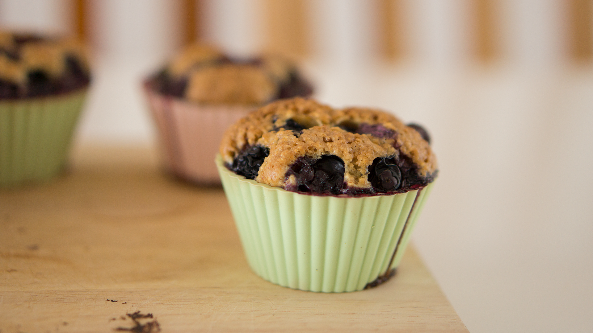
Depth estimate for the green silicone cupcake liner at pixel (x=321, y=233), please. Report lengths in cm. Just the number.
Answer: 25.9
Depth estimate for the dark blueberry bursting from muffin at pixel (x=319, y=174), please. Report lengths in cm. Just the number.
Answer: 25.4
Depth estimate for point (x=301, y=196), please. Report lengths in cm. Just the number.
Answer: 25.1
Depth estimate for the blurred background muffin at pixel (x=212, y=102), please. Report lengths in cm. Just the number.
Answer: 34.4
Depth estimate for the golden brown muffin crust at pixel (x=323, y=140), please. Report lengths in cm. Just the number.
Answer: 26.2
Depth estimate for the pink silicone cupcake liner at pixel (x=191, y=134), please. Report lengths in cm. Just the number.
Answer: 35.3
